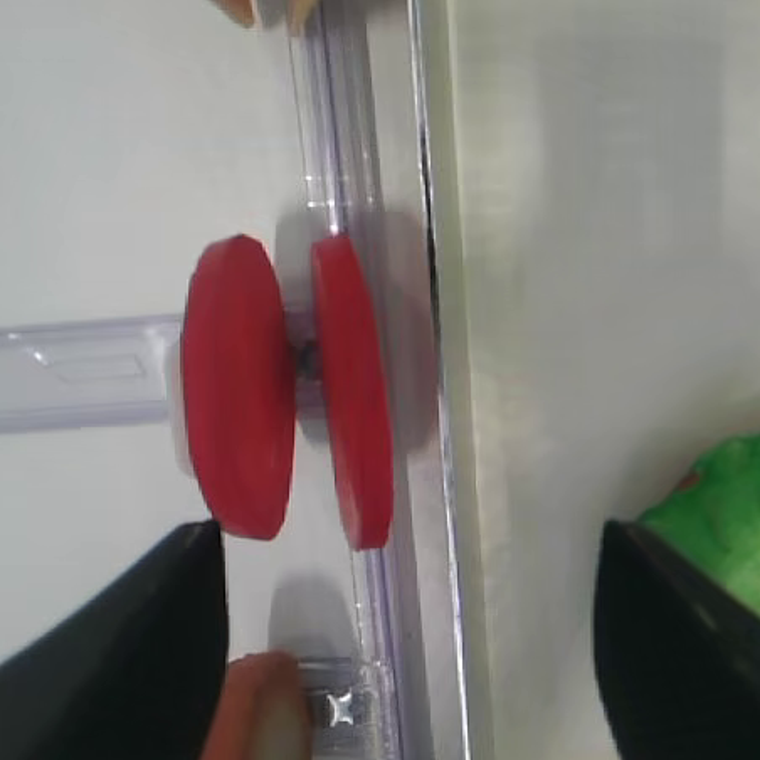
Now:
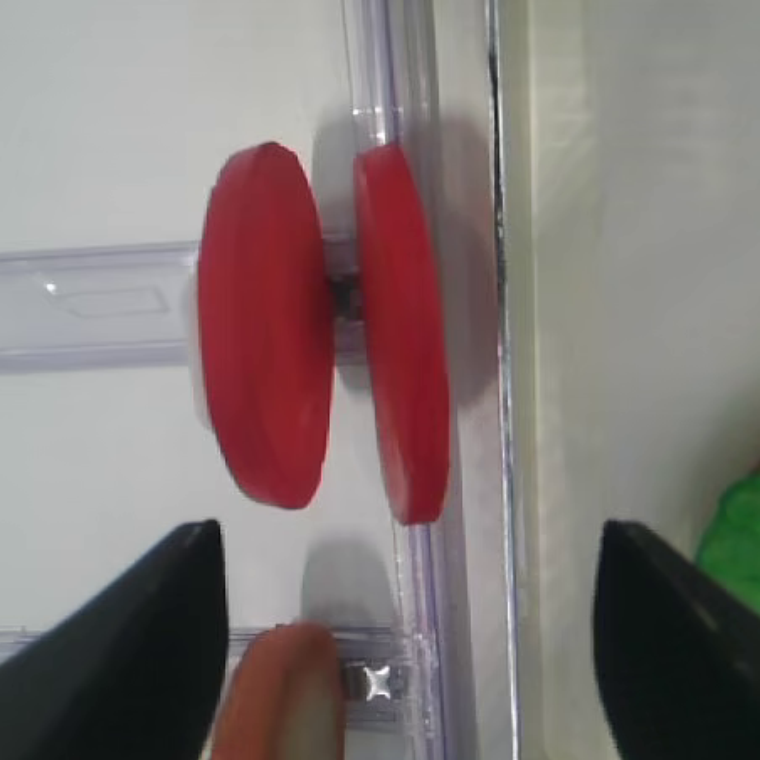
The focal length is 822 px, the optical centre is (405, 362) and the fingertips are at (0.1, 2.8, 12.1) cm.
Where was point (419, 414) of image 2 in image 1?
[368, 452]
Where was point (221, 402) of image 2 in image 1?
[200, 448]
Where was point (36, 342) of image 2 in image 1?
[26, 405]
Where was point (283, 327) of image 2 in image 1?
[253, 384]
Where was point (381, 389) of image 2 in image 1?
[336, 436]
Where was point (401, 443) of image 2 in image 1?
[353, 479]
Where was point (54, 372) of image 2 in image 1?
[42, 432]
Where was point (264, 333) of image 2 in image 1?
[238, 389]
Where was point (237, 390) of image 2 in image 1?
[217, 436]
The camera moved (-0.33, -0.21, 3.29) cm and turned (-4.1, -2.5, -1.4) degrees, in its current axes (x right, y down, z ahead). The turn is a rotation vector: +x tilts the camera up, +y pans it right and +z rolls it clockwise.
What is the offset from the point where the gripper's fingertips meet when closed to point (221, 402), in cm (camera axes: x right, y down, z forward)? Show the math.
Same point in image 1: (200, 448)
Lens distortion: small, but the shift is too small to rely on once the turn is undone
Estimated depth: about 14.8 cm
Right of the camera = (x - centre x) * depth / focal length = (221 - 405) * 14.8 / 822 = -3.3 cm
Down from the camera = (y - centre y) * depth / focal length = (402 - 362) * 14.8 / 822 = 0.7 cm
From the fingertips = (right, down, depth) - fingertips = (-3.3, 0.7, 14.8) - (0.1, 2.8, 12.1) = (-3.4, -2.1, 2.7) cm
Is that point where the fingertips would close? no
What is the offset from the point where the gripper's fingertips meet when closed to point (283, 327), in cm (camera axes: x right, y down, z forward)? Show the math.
Same point in image 1: (253, 384)
Lens distortion: small
With the camera's turn undone = (253, 384) rotated by (4.1, 2.5, 1.4) degrees = (290, 322)
Shift in x = 290 - 283 = 7 px, too small to triangulate
Estimated depth: about 17.1 cm
Right of the camera = (x - centre x) * depth / focal length = (283 - 405) * 17.1 / 822 = -2.5 cm
Down from the camera = (y - centre y) * depth / focal length = (327 - 362) * 17.1 / 822 = -0.7 cm
From the fingertips = (right, down, depth) - fingertips = (-2.5, -0.7, 17.1) - (0.1, 2.8, 12.1) = (-2.6, -3.5, 5.0) cm
Is that point where the fingertips would close? no
